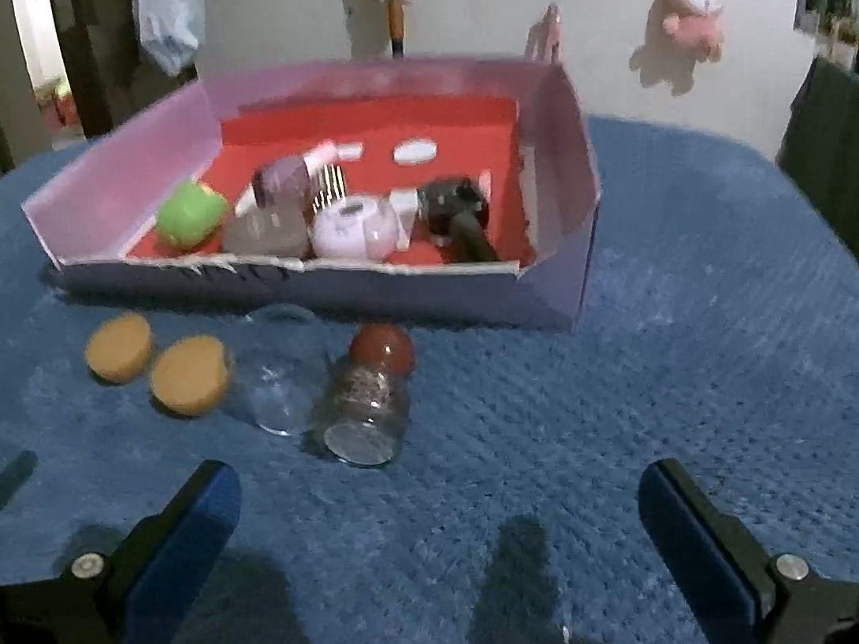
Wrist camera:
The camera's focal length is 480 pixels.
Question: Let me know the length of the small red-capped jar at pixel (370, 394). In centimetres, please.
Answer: I'd guess 5.6 cm.

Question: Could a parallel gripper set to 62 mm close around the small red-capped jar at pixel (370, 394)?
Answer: Yes.

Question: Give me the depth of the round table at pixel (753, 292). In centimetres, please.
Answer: About 23.0 cm from the camera.

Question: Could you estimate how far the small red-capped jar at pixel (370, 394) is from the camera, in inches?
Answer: 6.4 in, roughly.

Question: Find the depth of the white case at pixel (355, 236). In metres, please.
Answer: 0.235 m.

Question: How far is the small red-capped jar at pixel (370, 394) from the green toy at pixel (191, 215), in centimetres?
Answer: Around 17.6 cm.

